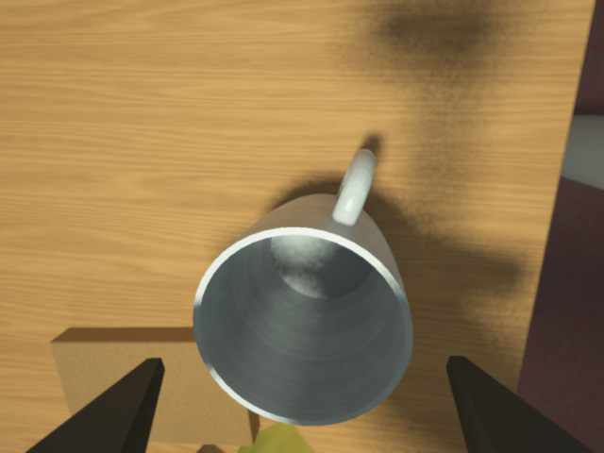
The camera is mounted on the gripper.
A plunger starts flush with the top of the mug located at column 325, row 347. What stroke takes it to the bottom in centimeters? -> Roughly 9.8 centimetres.
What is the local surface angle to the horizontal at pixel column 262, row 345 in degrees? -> Roughly 88 degrees.
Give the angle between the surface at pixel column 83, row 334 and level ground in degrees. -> Roughly 90 degrees.
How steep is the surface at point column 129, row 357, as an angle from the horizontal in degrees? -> Roughly 0 degrees.
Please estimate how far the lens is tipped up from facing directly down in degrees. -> Roughly 18 degrees.
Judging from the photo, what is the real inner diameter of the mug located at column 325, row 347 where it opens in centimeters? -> Roughly 8.0 centimetres.
